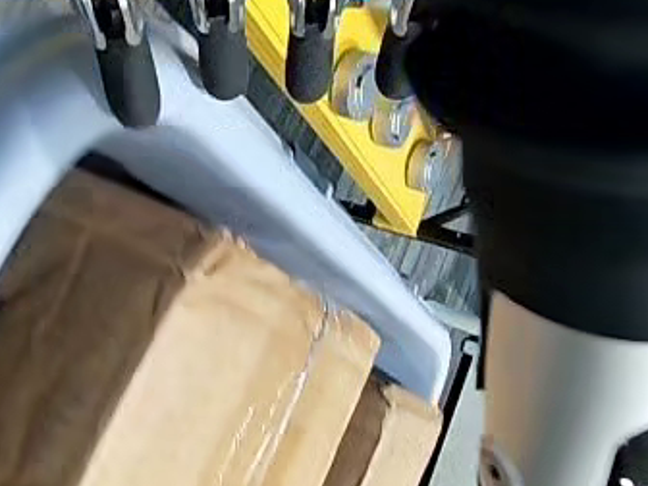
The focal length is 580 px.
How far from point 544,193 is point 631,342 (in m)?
0.023

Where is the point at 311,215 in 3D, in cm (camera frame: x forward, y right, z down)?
(21.1, -0.5, -1.1)

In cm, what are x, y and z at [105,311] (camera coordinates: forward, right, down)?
(14.4, -5.5, 1.7)

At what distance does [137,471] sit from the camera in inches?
5.98

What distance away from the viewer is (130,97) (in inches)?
4.65

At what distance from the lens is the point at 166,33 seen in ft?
0.430

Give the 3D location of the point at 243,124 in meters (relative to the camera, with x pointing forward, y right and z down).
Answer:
(0.163, -0.023, -0.034)

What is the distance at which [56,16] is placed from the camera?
12.2 centimetres

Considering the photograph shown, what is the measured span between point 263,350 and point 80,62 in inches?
4.19

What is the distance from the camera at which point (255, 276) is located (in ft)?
0.572

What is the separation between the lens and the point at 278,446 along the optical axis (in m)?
0.221

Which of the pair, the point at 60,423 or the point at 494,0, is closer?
the point at 494,0

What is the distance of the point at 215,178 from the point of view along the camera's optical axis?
16.6 centimetres

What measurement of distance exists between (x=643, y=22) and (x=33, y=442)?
148 millimetres

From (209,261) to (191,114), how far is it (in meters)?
0.038

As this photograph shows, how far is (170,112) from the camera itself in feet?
0.441

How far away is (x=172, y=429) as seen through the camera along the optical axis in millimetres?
159

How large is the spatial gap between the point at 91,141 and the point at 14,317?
56 millimetres

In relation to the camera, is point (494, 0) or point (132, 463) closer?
point (494, 0)

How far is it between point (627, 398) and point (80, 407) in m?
0.117
